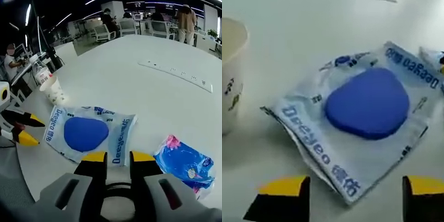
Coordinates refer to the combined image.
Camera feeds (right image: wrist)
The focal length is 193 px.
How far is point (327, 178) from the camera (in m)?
0.131
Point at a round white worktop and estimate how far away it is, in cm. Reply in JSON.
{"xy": [333, 13], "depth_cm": 31.9}
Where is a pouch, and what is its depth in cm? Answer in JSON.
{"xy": [343, 161], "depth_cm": 15.5}
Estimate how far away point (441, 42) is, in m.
0.409
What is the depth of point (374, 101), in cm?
20.3
